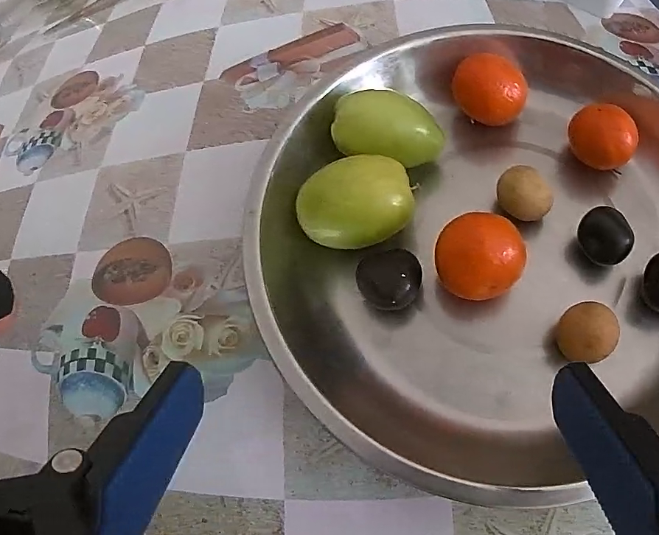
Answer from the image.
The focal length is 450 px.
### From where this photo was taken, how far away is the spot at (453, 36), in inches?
Around 8.4 in.

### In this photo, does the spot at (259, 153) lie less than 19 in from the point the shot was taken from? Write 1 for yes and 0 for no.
1

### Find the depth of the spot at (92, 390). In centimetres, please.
It's roughly 20.1 cm from the lens.

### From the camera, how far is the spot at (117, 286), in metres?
It's about 0.224 m away.

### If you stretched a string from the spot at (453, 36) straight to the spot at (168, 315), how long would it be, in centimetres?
They're about 20.6 cm apart.

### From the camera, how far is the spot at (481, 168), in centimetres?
Depth: 21.3 cm.

